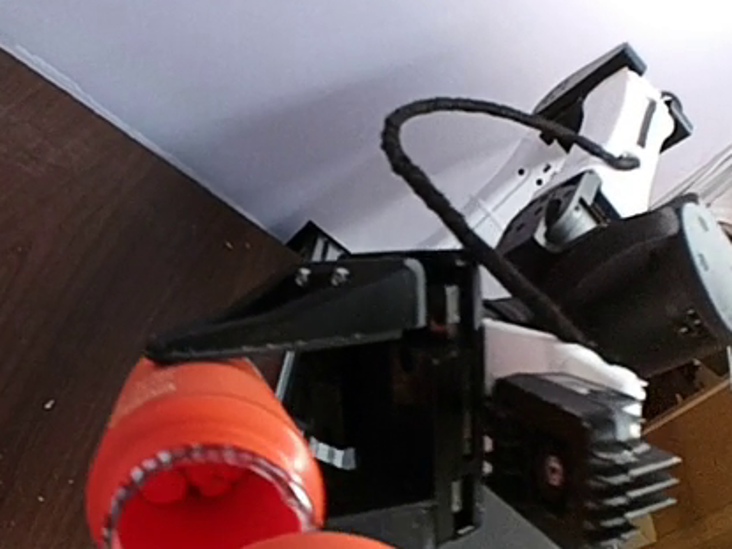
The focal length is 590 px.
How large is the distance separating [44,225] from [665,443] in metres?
3.03

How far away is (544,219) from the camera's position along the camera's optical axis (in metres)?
0.28

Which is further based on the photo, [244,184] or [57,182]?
[244,184]

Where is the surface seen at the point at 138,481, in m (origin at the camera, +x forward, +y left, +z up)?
(0.098, 0.041, -0.037)

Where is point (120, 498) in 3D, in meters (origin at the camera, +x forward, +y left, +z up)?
(0.098, 0.045, -0.041)

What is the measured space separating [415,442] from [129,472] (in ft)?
0.36

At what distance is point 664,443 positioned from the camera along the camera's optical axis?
2741 millimetres

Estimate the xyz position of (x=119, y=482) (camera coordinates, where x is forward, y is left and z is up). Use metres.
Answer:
(0.099, 0.046, -0.038)

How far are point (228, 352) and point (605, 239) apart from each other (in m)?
0.16

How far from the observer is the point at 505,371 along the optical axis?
0.19 meters

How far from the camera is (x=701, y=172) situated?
27.09 inches

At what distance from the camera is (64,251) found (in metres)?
0.49

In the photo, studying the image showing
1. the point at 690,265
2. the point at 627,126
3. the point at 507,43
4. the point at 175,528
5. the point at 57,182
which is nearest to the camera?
the point at 175,528

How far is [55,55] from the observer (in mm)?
668

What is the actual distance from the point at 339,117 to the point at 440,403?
1.865 feet

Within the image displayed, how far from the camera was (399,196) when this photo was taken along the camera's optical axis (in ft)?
2.49

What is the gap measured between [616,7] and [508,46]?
0.14m

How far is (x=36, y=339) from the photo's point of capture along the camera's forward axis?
1.377 ft

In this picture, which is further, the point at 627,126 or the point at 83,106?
the point at 83,106

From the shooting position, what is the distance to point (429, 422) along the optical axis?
0.601 ft

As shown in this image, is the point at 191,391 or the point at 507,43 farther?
the point at 507,43

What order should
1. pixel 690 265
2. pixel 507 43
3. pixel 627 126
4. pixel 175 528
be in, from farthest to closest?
pixel 507 43
pixel 627 126
pixel 690 265
pixel 175 528

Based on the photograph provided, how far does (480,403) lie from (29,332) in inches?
14.93
